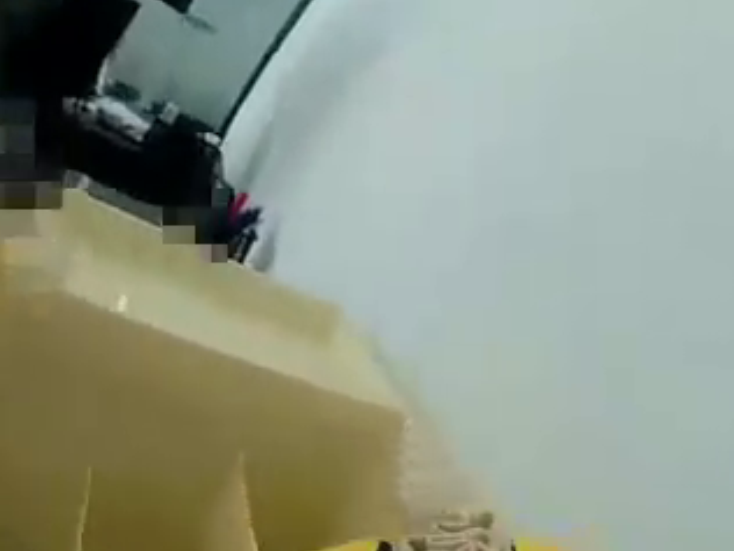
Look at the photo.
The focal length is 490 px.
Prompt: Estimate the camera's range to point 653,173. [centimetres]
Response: 19.5 centimetres

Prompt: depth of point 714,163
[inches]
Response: 6.6 inches

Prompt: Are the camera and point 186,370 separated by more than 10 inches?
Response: No

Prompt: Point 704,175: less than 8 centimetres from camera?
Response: No

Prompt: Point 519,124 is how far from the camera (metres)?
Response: 0.308 metres

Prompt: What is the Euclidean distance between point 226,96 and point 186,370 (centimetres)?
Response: 257.0 centimetres

